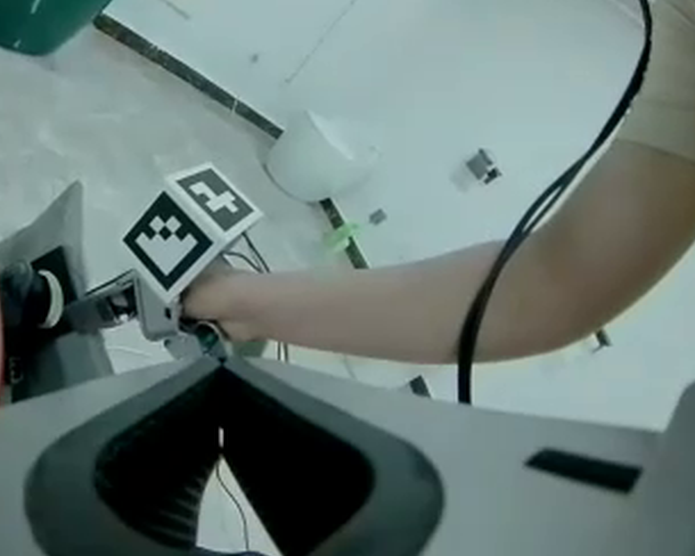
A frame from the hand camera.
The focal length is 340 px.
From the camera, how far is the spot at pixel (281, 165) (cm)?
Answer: 197.1
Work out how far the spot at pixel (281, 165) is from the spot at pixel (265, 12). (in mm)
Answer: 909
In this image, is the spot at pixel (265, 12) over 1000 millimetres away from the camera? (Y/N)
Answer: Y
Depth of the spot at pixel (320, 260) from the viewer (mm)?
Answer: 1998
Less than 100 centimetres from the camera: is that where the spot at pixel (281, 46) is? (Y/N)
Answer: N
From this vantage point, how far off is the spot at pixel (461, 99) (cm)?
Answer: 218.1
